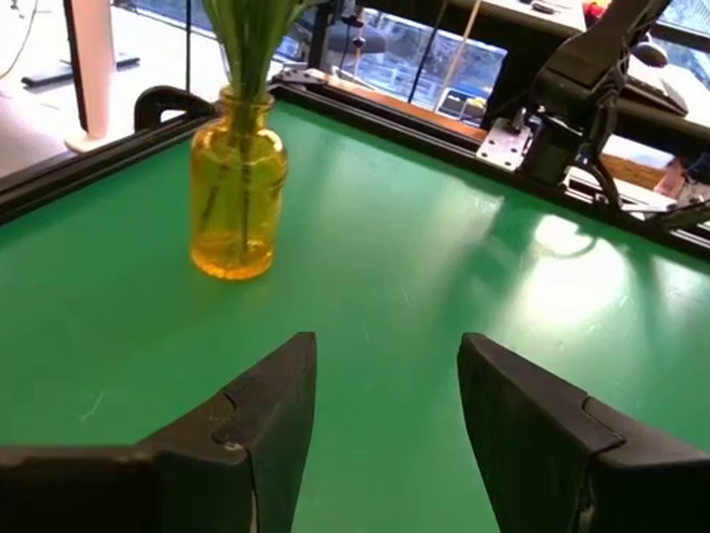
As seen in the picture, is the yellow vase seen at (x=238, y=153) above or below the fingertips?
above

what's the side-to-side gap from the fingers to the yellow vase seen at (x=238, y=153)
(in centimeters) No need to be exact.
left by 8cm

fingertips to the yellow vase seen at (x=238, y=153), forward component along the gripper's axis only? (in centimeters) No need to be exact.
about 21cm

